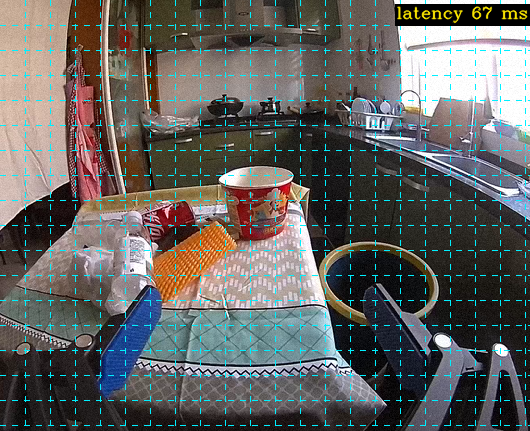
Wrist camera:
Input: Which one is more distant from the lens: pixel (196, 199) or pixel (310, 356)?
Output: pixel (196, 199)
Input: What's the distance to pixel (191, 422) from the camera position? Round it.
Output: 17 cm
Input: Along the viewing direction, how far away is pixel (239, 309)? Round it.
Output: 30 cm
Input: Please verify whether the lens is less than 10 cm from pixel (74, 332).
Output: no
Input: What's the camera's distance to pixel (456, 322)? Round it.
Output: 52 cm
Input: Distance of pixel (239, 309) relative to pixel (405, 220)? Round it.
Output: 74 cm
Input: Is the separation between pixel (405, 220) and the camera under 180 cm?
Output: yes
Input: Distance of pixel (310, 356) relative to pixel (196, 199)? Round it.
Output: 51 cm
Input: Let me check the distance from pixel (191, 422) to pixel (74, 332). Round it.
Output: 21 cm
